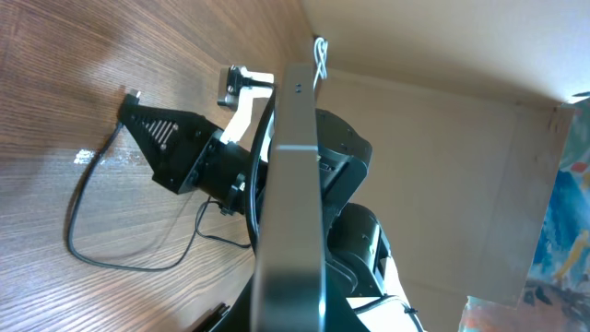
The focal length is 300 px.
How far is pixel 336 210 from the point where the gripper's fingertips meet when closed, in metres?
0.16

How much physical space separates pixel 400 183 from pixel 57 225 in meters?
0.92

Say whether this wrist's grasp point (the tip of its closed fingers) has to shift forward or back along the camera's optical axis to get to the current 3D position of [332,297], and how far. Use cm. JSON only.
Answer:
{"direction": "back", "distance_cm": 2.8}

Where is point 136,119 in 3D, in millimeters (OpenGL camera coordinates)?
(-152, 45, -284)

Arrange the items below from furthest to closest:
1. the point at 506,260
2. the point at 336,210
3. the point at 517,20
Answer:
1. the point at 506,260
2. the point at 517,20
3. the point at 336,210

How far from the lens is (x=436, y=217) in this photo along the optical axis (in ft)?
3.17

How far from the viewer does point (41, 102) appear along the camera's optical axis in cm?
22.5

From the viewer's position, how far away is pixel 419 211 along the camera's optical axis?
97.9cm

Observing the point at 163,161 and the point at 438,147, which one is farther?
the point at 438,147

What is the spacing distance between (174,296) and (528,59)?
86.0 cm

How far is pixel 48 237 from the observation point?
0.26 metres

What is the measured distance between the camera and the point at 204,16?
1.222 ft

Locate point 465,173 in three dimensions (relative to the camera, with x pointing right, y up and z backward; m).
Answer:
(0.540, -0.022, -0.948)

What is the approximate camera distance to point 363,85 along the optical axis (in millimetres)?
1040

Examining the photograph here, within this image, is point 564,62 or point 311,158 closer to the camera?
point 311,158

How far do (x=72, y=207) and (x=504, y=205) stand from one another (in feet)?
3.53

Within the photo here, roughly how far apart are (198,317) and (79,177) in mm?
454

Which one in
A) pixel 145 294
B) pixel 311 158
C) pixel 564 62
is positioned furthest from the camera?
pixel 564 62

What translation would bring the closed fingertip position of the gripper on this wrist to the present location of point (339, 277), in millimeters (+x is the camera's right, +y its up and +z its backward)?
(38, -59, -156)

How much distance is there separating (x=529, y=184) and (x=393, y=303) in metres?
0.89

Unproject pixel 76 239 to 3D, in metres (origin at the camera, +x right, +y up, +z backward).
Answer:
(-0.211, -0.070, -0.284)

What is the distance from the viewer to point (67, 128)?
248 millimetres

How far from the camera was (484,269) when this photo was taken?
0.94 metres

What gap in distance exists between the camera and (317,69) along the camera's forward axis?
947 mm

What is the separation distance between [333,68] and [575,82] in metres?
0.65

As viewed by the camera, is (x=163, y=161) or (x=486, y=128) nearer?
(x=163, y=161)

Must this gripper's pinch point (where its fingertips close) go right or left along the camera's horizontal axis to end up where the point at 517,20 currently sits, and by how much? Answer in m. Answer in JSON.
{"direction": "right", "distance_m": 0.403}
